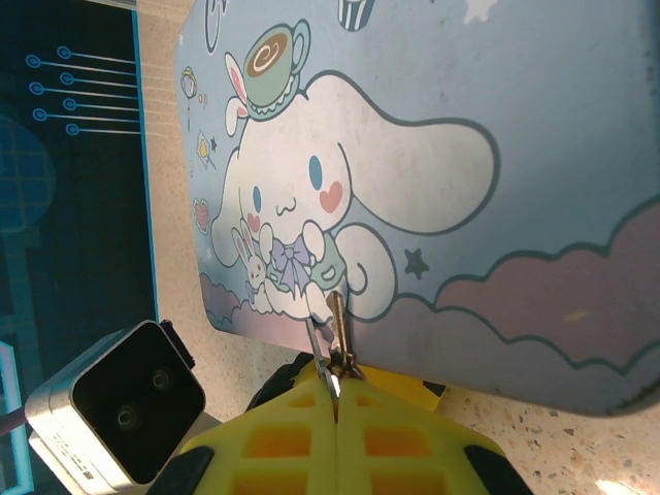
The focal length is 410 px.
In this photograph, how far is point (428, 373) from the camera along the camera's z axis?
0.083 meters

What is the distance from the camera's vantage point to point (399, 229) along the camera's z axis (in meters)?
0.082

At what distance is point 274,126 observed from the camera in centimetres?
11.9

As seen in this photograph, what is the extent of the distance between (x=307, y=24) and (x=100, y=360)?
0.118 meters

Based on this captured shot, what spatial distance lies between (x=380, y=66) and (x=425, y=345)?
5.7 cm

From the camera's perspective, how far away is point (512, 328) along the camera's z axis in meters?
0.065

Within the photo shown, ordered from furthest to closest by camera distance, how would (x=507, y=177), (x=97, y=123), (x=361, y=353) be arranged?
(x=97, y=123), (x=361, y=353), (x=507, y=177)

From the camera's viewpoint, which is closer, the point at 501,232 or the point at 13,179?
the point at 501,232

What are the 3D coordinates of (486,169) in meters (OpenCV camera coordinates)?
(0.025, -0.013, 0.064)

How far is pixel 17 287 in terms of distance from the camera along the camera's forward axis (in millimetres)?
602

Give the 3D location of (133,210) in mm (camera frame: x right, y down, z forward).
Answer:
(-335, -69, 679)

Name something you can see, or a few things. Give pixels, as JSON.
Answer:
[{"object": "key", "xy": [332, 351]}]

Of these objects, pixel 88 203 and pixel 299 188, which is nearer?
pixel 299 188

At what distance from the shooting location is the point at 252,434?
6.8cm

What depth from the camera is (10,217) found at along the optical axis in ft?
1.923

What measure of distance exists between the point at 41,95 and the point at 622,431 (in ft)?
2.453

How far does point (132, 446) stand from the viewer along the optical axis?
12.9cm

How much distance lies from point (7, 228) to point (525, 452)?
27.99 inches
